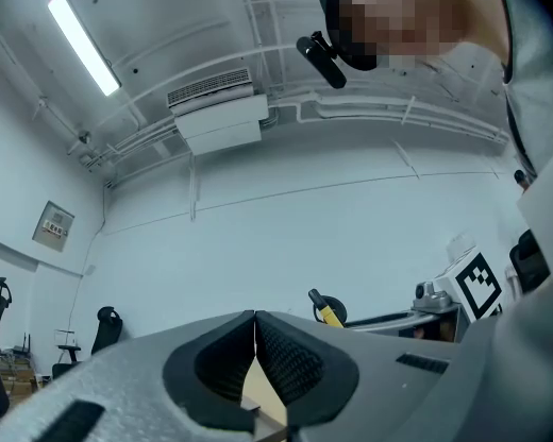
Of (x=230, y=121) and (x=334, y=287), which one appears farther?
(x=230, y=121)

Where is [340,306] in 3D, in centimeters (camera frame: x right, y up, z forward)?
(31.2, -39.6, 68.5)

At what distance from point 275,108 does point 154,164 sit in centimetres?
188.5

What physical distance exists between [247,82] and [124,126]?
1.80 m

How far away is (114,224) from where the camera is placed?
5.484ft

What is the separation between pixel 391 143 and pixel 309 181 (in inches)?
55.73

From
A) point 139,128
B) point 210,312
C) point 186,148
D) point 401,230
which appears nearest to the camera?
point 210,312

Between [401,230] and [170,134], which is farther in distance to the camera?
[170,134]

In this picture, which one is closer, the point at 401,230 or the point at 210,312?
the point at 210,312

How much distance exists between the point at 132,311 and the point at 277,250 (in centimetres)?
163.9

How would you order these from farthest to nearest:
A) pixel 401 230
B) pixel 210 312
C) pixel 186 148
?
1. pixel 186 148
2. pixel 401 230
3. pixel 210 312

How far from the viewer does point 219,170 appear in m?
1.89

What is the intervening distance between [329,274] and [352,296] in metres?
0.25

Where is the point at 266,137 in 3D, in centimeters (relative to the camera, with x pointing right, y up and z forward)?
(-11.7, 115.8, 210.3)

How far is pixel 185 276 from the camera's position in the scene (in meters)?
1.28

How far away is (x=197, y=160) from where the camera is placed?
6.687ft

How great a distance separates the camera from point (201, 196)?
1716 mm

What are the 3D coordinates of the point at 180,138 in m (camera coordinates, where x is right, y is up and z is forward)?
(-1.352, 1.229, 1.946)

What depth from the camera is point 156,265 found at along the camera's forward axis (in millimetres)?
1344

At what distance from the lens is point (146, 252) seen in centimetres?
142.4

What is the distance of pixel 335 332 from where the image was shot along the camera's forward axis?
0.227 feet

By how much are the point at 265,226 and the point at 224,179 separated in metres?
0.82

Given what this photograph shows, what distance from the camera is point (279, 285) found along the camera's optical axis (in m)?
1.21
